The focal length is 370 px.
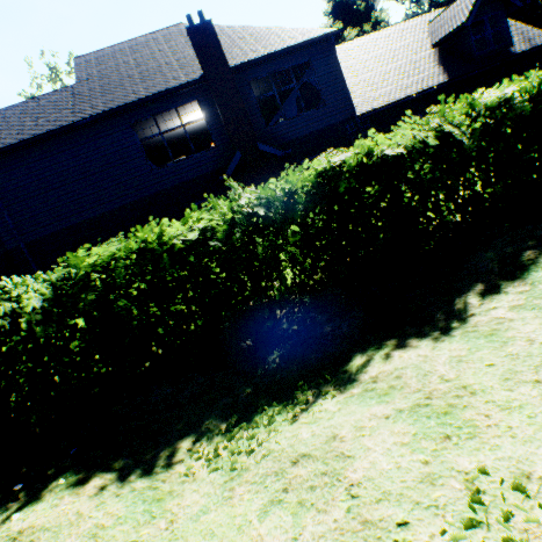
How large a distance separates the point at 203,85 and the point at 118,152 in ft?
14.1

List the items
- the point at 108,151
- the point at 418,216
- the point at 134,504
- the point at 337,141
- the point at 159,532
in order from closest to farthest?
the point at 159,532, the point at 134,504, the point at 418,216, the point at 108,151, the point at 337,141

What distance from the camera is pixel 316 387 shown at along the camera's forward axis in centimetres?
458

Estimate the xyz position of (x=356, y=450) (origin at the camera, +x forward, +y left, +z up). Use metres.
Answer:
(3.33, -0.76, -1.58)

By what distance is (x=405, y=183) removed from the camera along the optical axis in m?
6.63

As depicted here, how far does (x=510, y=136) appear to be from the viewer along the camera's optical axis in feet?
22.5

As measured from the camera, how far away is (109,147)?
14.5 meters

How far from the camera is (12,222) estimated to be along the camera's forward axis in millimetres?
14435

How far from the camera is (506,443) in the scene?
9.37ft

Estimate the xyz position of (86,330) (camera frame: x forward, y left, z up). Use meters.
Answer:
(6.13, 2.98, -0.94)

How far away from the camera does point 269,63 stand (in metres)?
14.9

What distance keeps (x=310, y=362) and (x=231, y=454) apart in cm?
166

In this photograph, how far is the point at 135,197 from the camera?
15.0 m

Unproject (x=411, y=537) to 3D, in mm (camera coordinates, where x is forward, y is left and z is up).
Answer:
(2435, -901, -1702)

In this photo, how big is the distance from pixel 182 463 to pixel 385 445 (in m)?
2.40

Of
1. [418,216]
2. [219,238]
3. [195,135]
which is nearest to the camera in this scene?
[219,238]

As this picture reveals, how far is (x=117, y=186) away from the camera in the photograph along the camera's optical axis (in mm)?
14812

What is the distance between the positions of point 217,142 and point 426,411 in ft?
45.6

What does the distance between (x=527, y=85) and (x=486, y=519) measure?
24.2 ft

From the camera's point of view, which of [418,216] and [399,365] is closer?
[399,365]

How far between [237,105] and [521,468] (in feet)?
47.9

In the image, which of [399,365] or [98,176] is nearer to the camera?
[399,365]

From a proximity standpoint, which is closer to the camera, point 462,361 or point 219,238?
point 462,361
